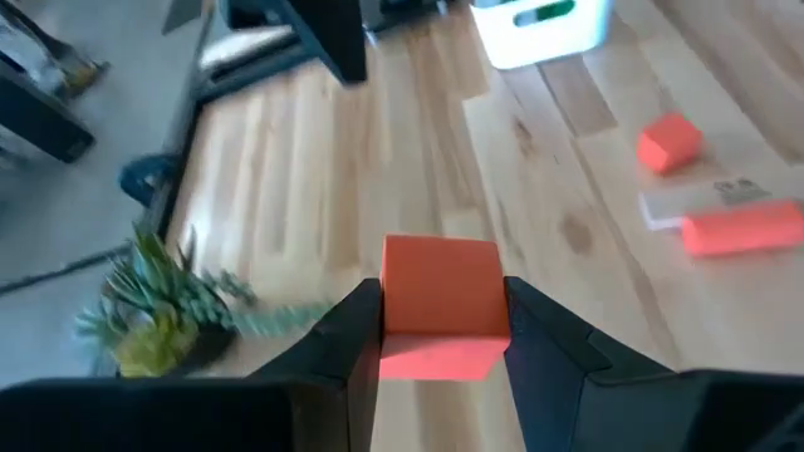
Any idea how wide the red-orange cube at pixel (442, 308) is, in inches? 1.1 inches
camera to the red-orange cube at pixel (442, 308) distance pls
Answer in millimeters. 93 millimeters
